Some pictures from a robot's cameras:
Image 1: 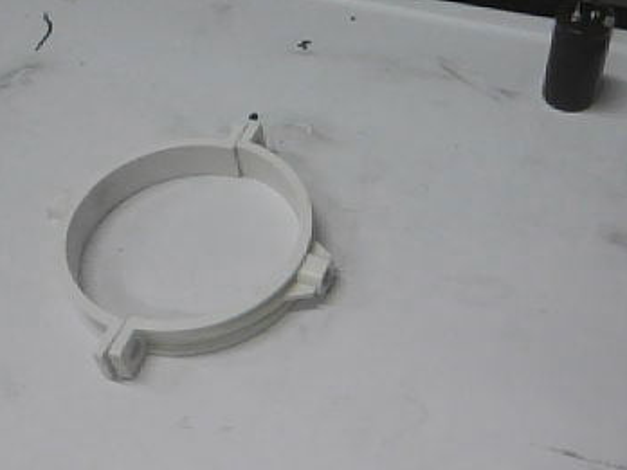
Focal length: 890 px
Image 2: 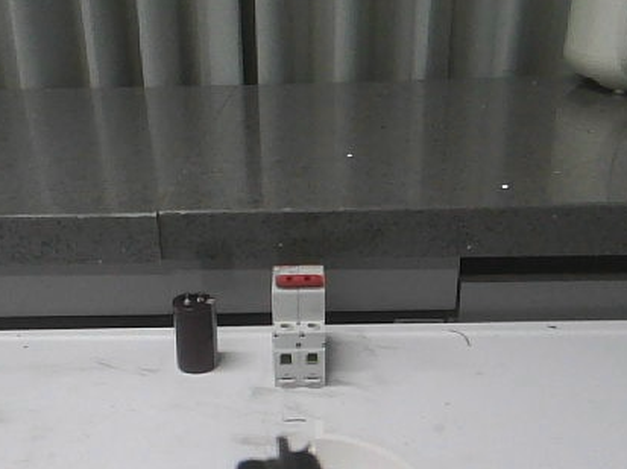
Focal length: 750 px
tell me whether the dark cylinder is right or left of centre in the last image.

left

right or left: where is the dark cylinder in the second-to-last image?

right

